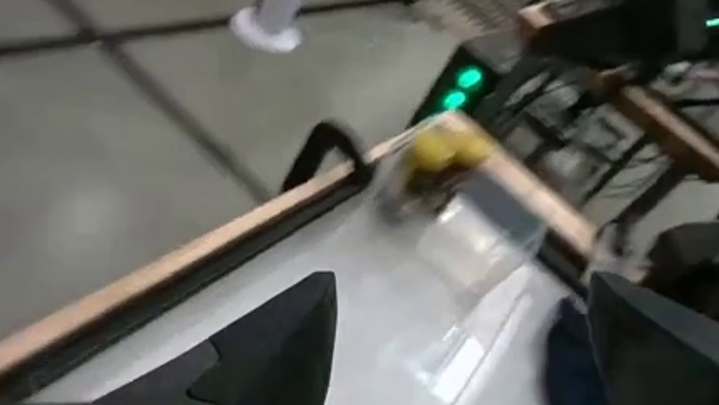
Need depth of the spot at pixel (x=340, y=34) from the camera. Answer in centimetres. 281.9
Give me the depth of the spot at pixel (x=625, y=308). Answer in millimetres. 85
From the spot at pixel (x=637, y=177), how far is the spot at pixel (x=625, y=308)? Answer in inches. 114.9
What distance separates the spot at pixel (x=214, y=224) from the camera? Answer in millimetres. 1640
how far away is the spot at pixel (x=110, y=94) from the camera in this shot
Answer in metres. 1.817
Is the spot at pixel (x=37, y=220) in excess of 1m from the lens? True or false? true
